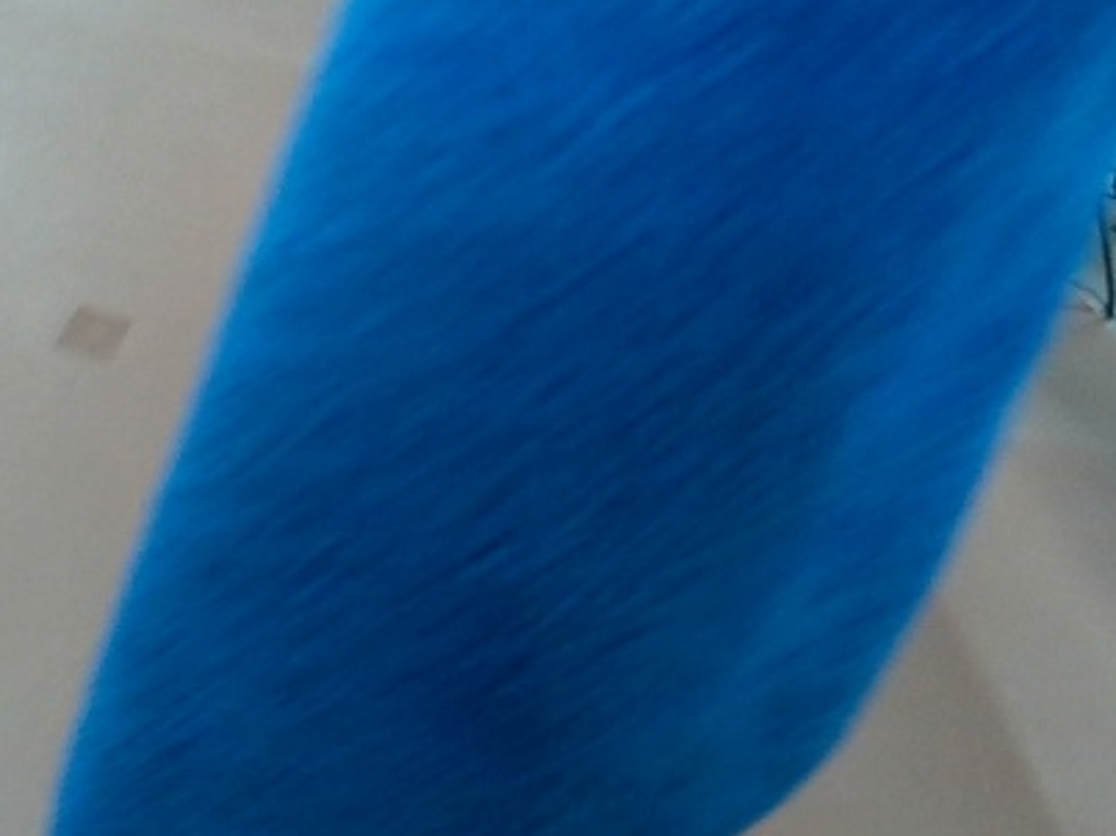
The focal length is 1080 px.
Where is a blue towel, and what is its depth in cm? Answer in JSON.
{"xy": [718, 114], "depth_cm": 10.7}
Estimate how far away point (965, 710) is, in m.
0.490
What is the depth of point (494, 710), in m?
0.141
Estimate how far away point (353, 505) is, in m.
0.126
